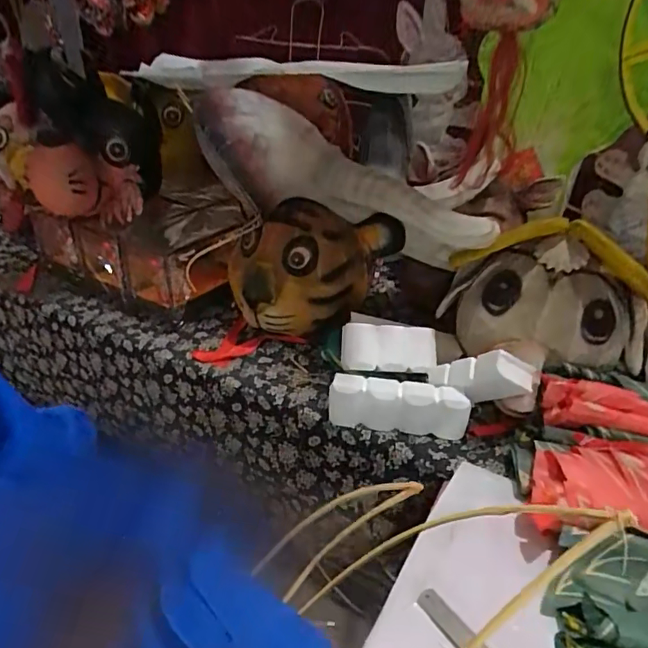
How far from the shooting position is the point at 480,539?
859 millimetres

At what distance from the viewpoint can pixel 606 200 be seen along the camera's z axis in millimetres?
1566

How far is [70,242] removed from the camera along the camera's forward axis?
59.98 inches

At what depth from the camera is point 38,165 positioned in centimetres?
136.4

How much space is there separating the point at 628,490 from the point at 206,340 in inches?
39.20

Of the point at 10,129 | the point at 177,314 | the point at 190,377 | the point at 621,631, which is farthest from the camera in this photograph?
the point at 10,129

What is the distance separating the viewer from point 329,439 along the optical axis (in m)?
1.091

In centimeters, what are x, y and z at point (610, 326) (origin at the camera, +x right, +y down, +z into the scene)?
(58.2, 0.5, 103.3)

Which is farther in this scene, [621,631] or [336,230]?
[336,230]

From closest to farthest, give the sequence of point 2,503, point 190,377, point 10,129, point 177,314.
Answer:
point 2,503 → point 190,377 → point 177,314 → point 10,129

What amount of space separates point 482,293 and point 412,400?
306 millimetres

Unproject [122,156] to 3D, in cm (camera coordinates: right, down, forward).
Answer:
(-60.2, -49.9, 151.6)

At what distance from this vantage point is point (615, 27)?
1.359 m

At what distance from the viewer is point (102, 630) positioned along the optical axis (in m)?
0.267

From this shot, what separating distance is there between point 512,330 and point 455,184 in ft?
1.173

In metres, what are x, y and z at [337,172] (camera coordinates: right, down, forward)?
(0.031, -0.347, 1.167)

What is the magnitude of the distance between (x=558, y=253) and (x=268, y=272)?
0.661 m

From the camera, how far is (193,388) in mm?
1269

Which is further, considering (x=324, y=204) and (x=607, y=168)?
(x=607, y=168)

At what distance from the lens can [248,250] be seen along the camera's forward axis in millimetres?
1290

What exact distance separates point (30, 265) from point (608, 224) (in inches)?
75.41

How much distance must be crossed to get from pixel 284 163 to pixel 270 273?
267 millimetres

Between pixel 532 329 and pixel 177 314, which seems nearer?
pixel 532 329
